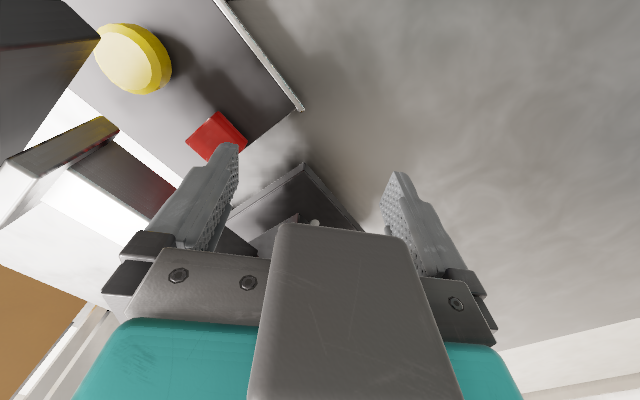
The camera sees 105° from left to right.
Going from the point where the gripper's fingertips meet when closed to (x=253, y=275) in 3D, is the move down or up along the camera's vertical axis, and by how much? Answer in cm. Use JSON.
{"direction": "down", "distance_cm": 3.6}

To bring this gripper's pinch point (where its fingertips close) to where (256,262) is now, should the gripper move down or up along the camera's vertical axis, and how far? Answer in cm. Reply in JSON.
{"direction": "down", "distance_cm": 3.3}

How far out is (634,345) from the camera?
99.27 inches

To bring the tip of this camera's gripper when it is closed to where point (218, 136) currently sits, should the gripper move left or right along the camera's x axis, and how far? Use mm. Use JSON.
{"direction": "left", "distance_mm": 72}

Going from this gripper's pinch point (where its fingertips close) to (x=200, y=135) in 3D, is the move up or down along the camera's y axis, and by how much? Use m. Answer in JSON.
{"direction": "up", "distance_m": 0.033}

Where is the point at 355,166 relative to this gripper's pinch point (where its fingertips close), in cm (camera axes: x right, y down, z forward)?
(4.0, -2.0, 10.0)

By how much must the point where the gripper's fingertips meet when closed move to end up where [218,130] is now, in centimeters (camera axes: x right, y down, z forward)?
(-7.1, -3.6, 2.3)

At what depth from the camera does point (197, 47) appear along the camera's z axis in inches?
6.63

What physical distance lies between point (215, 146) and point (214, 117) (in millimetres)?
21

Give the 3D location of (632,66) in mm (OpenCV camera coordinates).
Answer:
(256, -110, 202)

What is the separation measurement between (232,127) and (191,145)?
3.4 cm

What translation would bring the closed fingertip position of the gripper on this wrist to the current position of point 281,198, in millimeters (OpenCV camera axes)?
(-35, 13, 85)

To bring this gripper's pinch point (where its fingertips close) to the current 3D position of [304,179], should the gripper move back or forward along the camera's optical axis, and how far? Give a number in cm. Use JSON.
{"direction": "forward", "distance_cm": 7.1}

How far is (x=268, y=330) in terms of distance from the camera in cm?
3.8

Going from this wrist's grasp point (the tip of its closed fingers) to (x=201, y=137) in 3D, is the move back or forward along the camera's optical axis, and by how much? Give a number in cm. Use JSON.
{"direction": "forward", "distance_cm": 2.7}

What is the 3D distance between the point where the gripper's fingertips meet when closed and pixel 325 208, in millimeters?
96

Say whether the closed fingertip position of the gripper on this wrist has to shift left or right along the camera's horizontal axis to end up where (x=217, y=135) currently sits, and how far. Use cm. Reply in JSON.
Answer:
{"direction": "left", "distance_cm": 7.3}

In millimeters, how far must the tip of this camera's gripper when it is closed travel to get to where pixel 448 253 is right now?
87

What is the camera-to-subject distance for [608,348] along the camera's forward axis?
2.562 meters

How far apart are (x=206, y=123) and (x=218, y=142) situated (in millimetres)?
15
